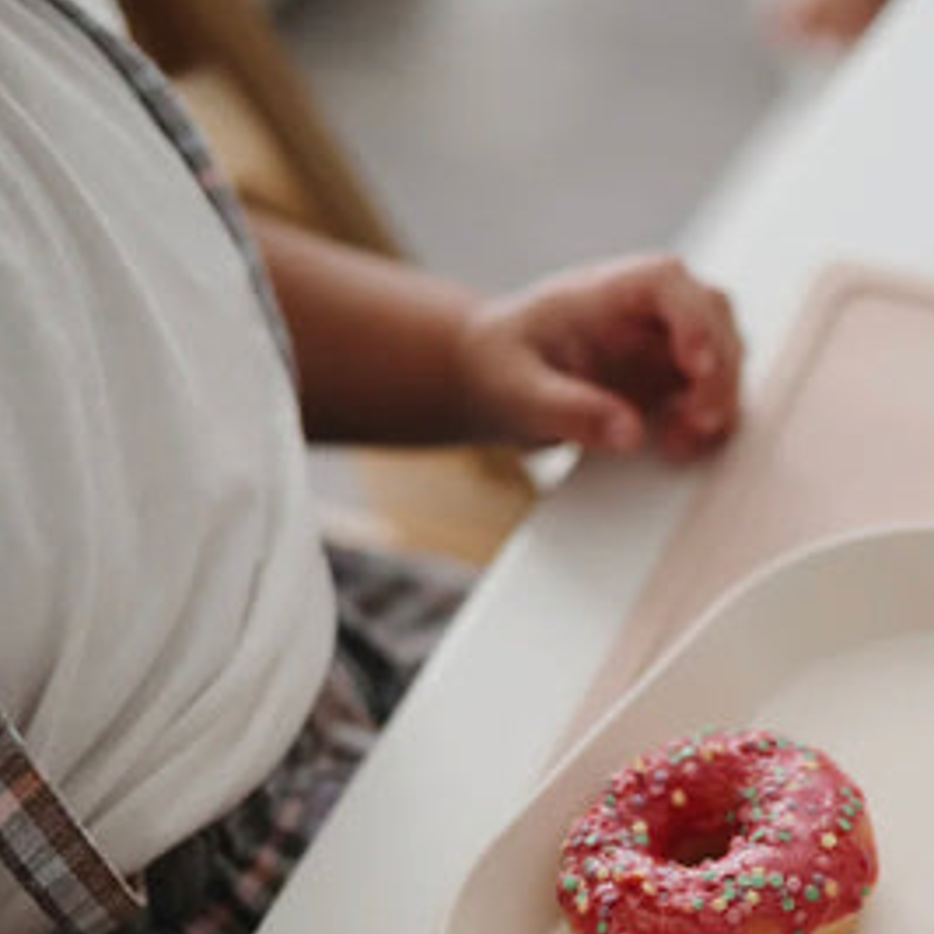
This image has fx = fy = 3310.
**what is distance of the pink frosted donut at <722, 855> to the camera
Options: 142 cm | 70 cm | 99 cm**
70 cm

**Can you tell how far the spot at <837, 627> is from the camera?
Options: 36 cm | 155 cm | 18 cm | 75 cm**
75 cm

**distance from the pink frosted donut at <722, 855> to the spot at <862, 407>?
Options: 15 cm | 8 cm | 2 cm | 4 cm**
15 cm

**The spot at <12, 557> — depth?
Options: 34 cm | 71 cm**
71 cm

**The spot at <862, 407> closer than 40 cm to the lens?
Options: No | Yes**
No

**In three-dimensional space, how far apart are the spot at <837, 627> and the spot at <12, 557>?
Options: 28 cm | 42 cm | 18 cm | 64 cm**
18 cm

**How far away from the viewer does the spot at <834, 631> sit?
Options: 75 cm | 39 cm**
75 cm

